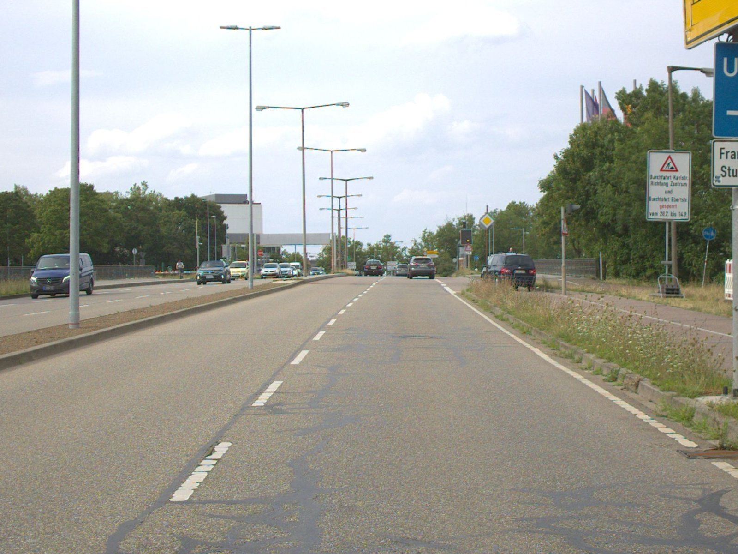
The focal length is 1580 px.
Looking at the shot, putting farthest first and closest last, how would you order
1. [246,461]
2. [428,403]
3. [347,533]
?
[428,403] → [246,461] → [347,533]

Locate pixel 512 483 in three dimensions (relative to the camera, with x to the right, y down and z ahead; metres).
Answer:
(0.93, 1.33, 10.28)

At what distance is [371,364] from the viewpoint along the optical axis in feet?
69.1

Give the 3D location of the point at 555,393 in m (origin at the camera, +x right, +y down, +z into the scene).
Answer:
(1.99, 1.24, 16.90)

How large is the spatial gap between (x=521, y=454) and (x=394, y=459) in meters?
1.00

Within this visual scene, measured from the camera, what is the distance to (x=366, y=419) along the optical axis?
13913 mm

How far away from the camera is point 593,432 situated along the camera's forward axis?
1316cm

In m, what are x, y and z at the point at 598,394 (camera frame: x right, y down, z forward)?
(2.46, 1.24, 16.92)

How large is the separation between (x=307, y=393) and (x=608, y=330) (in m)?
7.50

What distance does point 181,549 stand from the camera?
7.94 m

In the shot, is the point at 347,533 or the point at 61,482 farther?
the point at 61,482

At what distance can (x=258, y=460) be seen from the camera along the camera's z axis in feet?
37.0

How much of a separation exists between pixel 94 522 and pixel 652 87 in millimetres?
72562

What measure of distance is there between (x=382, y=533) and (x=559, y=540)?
3.08 ft

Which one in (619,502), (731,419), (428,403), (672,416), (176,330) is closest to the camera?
(619,502)

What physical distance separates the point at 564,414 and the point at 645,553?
6566 mm

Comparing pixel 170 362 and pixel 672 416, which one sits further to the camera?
pixel 170 362

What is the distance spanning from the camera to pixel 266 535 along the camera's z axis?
8481 mm

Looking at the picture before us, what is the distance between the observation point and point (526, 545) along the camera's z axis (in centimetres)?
818

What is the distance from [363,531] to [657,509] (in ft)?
6.39

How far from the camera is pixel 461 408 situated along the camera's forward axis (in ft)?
49.3

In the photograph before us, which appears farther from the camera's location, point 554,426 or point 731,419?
point 554,426

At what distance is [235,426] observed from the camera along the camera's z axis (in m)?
13.4
